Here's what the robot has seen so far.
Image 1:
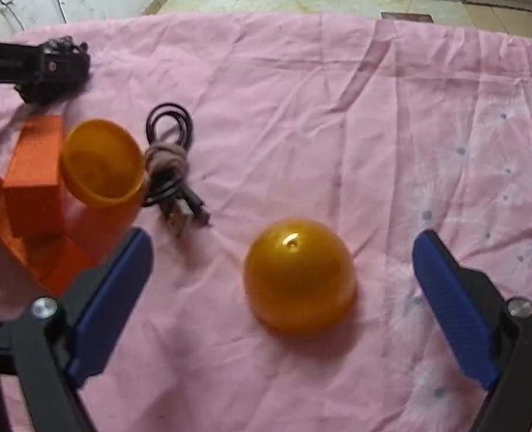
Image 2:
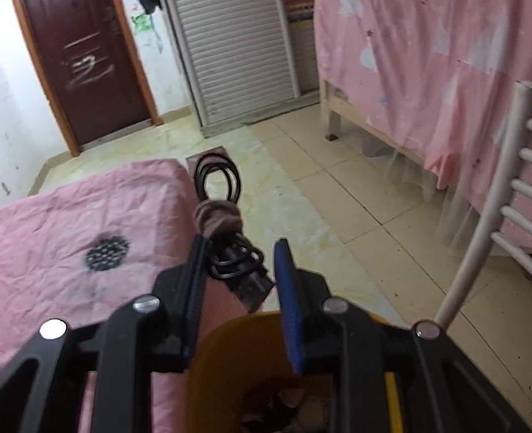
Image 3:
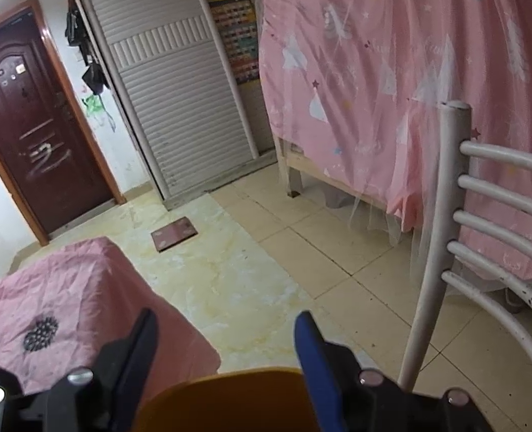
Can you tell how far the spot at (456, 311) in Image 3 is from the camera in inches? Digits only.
37.3

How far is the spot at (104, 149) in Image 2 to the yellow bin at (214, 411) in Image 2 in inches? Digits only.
100.7

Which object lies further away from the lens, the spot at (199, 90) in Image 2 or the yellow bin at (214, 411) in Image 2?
spot at (199, 90) in Image 2

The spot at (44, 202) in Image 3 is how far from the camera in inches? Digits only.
87.1

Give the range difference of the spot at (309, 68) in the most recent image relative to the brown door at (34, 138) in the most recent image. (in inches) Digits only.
-30.9

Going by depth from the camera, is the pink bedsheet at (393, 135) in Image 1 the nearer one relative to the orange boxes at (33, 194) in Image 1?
no

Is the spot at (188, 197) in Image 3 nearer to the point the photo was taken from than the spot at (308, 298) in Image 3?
no

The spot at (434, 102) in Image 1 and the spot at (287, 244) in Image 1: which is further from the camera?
spot at (434, 102) in Image 1

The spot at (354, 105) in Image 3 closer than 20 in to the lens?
no

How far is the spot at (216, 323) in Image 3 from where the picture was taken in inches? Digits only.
46.5

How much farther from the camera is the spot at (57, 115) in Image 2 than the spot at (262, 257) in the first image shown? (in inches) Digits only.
78.5

